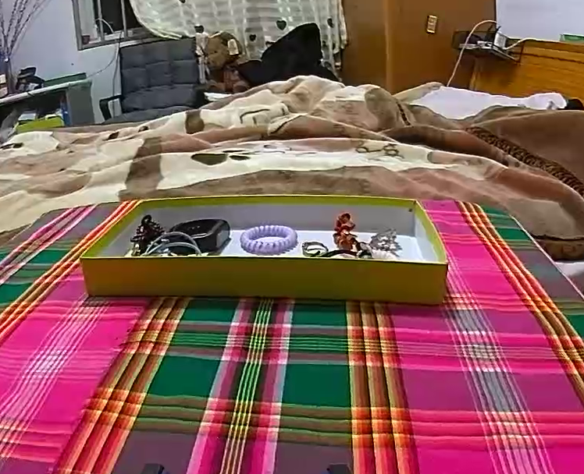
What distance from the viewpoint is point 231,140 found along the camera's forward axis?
1261mm

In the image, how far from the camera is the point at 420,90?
2013mm

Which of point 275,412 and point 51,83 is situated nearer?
point 275,412

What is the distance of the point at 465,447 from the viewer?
0.21 metres

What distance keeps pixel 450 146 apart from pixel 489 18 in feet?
4.44

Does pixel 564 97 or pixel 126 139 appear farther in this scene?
pixel 564 97

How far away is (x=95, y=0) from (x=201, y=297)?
9.418 ft

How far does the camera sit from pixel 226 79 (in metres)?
2.59

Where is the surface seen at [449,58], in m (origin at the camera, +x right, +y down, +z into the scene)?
(0.730, -0.867, 2.063)

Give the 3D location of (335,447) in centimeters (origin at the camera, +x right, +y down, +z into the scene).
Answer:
(2.2, 9.9, 21.2)

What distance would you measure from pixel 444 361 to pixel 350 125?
1.07 meters

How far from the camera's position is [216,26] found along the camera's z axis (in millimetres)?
2627

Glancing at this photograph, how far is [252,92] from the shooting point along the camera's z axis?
1.65 m

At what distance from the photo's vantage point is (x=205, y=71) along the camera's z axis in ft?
8.61

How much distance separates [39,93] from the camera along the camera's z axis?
2.26 m

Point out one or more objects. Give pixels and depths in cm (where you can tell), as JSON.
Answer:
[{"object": "purple coil hair tie", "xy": [271, 238]}, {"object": "shallow yellow tray", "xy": [261, 288], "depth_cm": 34.8}]

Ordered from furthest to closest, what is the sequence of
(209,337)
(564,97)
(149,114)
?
(149,114) > (564,97) > (209,337)

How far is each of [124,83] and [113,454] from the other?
2718 millimetres
